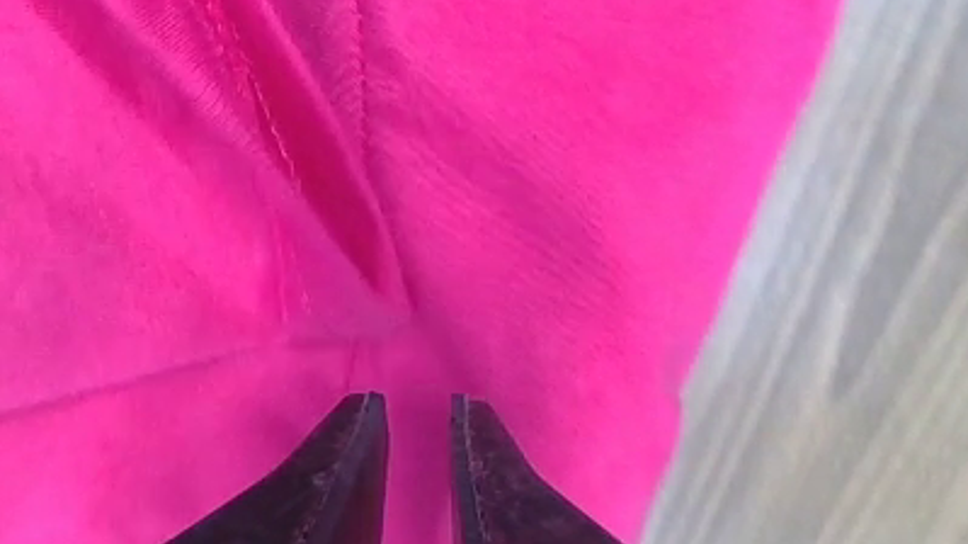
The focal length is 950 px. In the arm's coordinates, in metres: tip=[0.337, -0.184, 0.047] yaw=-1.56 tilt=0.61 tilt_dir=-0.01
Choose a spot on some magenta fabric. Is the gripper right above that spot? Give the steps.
Magenta fabric: at (163, 78)
Going straight down, the gripper lands at: (417, 380)
Gap right in the image ≈ -0.039 m
Gap up in the image ≈ 0.050 m
Image right, in the arm's axes = (cos(yaw), sin(yaw)) = (cos(-1.56), sin(-1.56)) = (0.011, -1.000)
Image up, in the arm's axes = (-sin(yaw), cos(yaw)) = (1.000, 0.011)
Move = gap right × image right + gap up × image up = -0.039 × (0.011, -1.000) + 0.050 × (1.000, 0.011) = (0.050, 0.040) m
New position = tip + move = (0.337, -0.184) + (0.050, 0.040) = (0.387, -0.144) m
Distance to move = √(0.050² + 0.040²) = 0.064 m
Lined up (within 0.02 m)? 0.064 ≥ 0.02, so no
